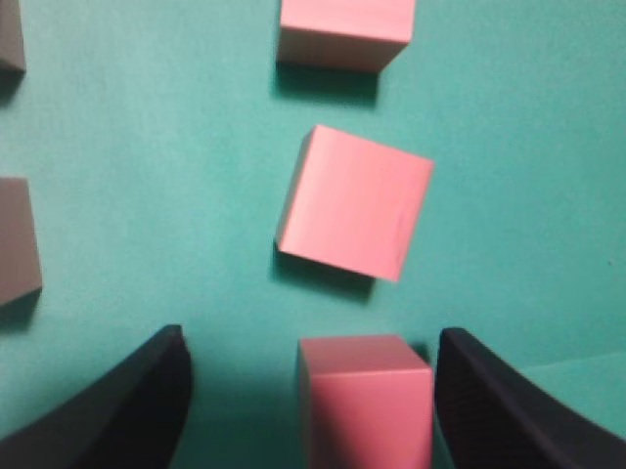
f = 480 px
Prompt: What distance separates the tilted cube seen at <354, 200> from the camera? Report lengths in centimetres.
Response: 11.5 centimetres

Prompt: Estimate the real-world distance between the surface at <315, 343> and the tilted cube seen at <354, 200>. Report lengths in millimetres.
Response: 47 millimetres

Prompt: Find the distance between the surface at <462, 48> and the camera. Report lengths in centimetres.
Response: 14.4 centimetres

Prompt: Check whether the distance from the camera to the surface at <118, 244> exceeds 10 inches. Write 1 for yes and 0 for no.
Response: 0

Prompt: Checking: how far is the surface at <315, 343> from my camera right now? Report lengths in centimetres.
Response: 13.8 centimetres

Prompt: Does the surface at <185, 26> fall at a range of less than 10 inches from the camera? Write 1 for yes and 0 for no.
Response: 1

